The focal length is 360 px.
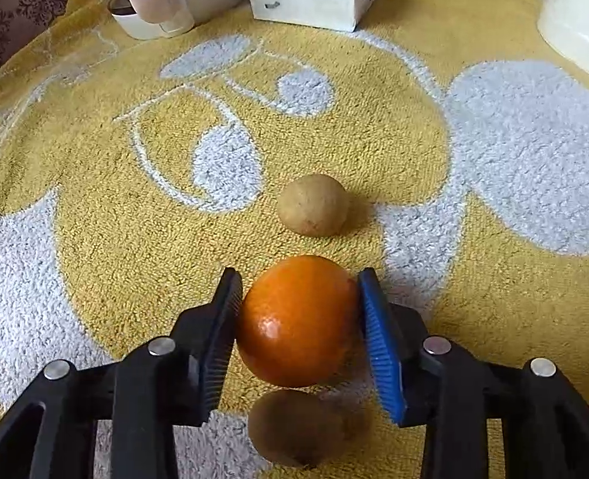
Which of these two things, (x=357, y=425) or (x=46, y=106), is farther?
(x=46, y=106)

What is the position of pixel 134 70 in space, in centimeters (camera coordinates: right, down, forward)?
(-12.7, -12.9, 24.0)

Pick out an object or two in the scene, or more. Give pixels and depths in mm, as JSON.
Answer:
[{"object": "darker brown fruit", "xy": [300, 428], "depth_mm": 93}, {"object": "counter", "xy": [77, 214], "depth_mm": 174}, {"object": "small pale-brown round fruit", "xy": [312, 204], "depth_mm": 136}]

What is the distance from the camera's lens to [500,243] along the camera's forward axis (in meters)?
0.136

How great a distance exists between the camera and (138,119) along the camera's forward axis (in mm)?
203

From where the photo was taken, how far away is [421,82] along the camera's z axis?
19.0 cm

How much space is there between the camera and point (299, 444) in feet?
0.300

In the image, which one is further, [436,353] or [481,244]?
[481,244]

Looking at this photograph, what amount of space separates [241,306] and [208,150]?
10.2 centimetres

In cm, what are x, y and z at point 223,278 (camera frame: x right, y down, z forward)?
(-2.3, 1.3, 11.4)

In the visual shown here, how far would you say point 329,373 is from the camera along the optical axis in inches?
4.20

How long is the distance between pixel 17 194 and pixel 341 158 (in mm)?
213

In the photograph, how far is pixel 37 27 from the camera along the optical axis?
46.9 centimetres

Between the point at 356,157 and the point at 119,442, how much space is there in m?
0.150

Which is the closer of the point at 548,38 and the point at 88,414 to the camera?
the point at 88,414

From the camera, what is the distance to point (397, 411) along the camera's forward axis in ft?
0.235

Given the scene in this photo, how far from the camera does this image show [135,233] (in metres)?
0.163

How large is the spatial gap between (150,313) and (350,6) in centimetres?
23.2
